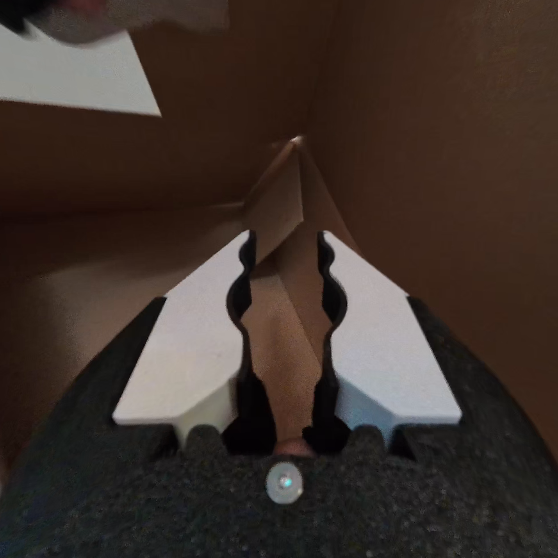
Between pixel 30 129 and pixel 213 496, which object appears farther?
pixel 30 129

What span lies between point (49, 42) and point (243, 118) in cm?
21.4

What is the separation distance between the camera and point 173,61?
15.1 centimetres

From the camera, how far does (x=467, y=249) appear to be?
15.2 cm

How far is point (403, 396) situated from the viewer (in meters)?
0.067

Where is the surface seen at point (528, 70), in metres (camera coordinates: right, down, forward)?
(0.091, -0.076, 0.107)

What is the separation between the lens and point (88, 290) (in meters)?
0.223

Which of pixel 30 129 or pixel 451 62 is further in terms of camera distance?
pixel 30 129

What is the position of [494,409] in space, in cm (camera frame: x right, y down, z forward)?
(4.4, 2.6, 6.3)

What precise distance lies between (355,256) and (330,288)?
1.7 centimetres

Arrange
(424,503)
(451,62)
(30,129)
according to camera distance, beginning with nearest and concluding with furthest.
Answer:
(424,503) → (451,62) → (30,129)

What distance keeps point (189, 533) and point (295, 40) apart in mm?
207

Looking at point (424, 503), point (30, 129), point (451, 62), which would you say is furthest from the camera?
point (30, 129)

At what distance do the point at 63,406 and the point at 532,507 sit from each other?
8.7 cm

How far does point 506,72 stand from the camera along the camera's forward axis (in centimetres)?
11.2

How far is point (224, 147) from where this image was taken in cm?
22.8

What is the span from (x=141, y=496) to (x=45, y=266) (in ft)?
0.704

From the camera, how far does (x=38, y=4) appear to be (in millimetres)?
86

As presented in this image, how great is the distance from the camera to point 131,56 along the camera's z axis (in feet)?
1.055

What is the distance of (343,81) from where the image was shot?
0.179 m

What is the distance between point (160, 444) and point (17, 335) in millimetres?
187

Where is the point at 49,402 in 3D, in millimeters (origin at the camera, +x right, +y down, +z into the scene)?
(-132, 71, 192)
